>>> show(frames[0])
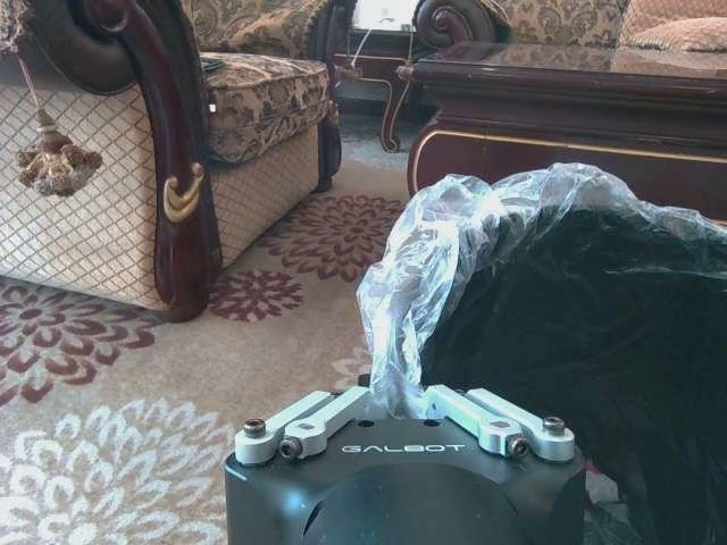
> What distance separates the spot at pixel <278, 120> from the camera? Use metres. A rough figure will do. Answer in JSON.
{"result_m": 1.02}
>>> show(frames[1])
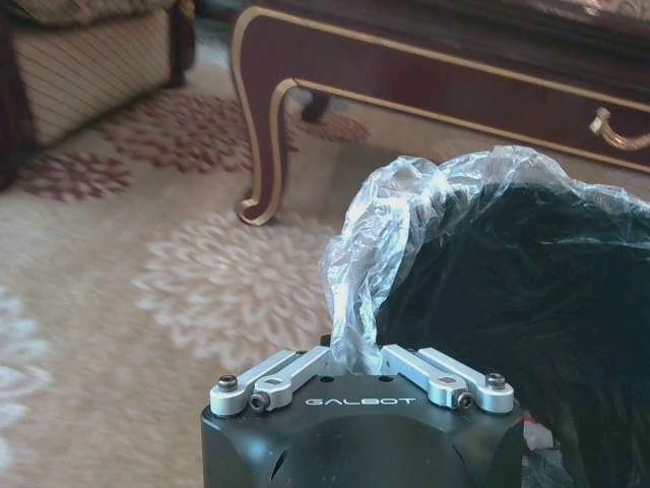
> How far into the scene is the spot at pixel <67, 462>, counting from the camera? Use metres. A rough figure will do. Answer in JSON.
{"result_m": 0.44}
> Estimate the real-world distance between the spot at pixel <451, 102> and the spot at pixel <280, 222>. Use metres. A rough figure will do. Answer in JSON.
{"result_m": 0.43}
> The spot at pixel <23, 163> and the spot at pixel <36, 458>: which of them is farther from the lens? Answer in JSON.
{"result": "spot at pixel <23, 163>"}
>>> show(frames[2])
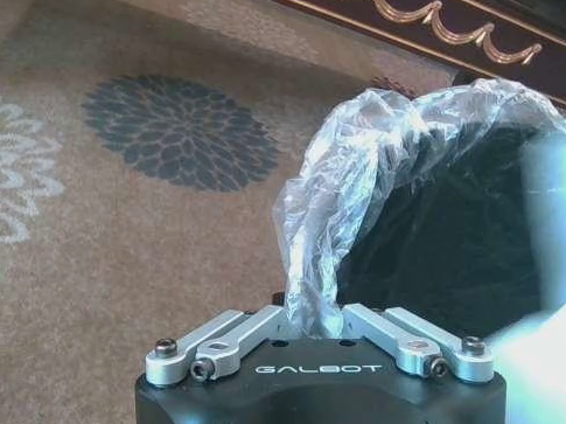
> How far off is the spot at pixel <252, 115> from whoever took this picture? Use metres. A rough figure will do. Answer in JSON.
{"result_m": 1.02}
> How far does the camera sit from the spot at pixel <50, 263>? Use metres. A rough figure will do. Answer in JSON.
{"result_m": 0.55}
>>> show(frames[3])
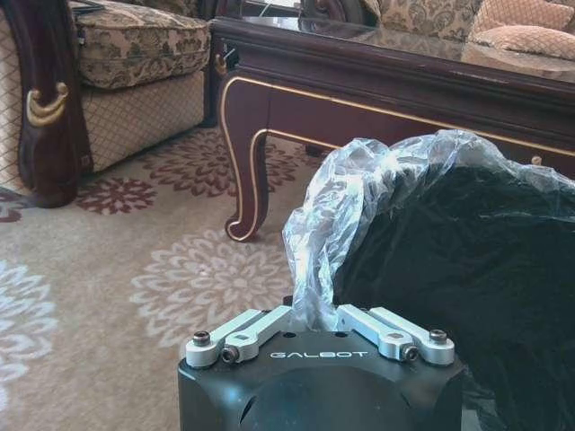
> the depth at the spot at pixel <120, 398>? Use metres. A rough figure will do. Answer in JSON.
{"result_m": 0.55}
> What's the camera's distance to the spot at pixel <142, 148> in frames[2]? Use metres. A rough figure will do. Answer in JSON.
{"result_m": 0.78}
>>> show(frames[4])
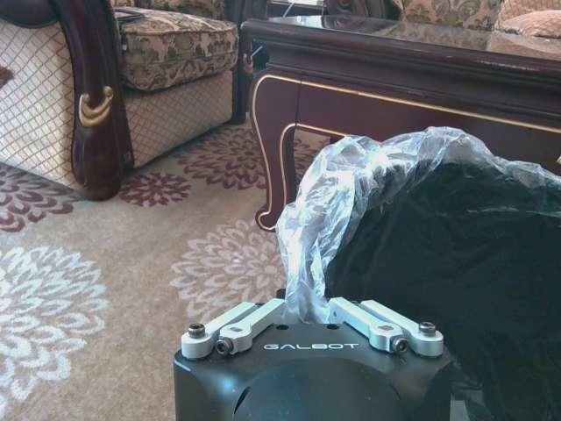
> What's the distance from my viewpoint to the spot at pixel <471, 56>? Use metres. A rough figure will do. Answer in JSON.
{"result_m": 0.56}
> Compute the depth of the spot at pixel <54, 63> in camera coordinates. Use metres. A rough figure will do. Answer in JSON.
{"result_m": 0.80}
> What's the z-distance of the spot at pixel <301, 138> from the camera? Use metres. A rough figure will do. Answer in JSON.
{"result_m": 1.57}
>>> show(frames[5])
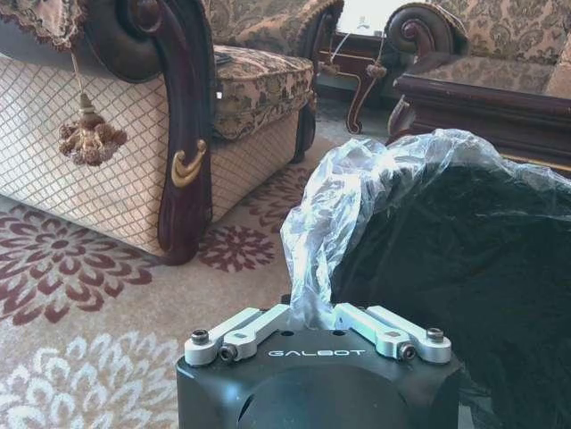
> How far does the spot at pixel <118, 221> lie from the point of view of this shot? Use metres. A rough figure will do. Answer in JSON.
{"result_m": 0.80}
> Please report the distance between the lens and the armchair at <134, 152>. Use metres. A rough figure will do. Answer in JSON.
{"result_m": 0.75}
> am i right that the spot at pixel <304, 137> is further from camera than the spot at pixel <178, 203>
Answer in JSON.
{"result": true}
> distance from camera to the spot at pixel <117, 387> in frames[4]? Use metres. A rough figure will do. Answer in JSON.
{"result_m": 0.56}
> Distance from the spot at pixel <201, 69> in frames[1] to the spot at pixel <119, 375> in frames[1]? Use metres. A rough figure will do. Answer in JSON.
{"result_m": 1.48}
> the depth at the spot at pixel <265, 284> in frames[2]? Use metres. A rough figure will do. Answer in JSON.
{"result_m": 0.67}
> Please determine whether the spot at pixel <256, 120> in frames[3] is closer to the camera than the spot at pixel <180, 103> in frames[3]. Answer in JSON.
{"result": true}
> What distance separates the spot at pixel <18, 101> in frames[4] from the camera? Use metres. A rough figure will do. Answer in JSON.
{"result_m": 0.88}
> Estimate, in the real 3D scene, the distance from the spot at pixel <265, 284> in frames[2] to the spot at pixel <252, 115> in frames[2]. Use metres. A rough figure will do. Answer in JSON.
{"result_m": 0.48}
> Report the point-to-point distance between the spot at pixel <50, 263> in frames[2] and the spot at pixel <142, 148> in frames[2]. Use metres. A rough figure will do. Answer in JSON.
{"result_m": 0.29}
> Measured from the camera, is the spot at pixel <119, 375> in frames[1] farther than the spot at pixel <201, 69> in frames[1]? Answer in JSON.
{"result": false}
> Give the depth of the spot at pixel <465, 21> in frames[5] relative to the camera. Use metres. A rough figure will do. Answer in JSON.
{"result_m": 1.97}
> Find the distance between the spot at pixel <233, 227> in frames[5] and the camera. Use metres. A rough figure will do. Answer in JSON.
{"result_m": 1.08}
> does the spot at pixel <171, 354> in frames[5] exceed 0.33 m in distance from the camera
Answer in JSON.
{"result": true}
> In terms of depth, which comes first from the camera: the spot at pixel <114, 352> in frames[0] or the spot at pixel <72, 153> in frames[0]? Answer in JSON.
{"result": "spot at pixel <72, 153> in frames[0]"}
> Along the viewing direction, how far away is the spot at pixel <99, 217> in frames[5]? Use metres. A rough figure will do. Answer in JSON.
{"result_m": 0.83}
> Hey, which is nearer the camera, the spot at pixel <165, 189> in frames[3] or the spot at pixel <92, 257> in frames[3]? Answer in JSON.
{"result": "spot at pixel <92, 257> in frames[3]"}
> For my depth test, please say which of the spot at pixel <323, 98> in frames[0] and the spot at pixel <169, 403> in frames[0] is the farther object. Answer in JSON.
{"result": "spot at pixel <323, 98> in frames[0]"}
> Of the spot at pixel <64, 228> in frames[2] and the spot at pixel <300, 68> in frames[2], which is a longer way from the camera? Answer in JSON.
{"result": "spot at pixel <300, 68> in frames[2]"}
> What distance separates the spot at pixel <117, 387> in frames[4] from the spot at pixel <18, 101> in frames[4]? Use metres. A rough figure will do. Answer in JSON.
{"result_m": 0.78}
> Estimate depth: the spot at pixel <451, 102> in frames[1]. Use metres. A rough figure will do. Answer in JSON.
{"result_m": 0.67}
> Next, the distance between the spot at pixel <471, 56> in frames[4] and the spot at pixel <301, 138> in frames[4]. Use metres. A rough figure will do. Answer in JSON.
{"result_m": 1.04}
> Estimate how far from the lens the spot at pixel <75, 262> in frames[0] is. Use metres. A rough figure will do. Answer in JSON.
{"result_m": 0.84}
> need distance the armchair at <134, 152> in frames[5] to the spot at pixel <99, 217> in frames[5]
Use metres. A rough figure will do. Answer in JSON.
{"result_m": 0.20}
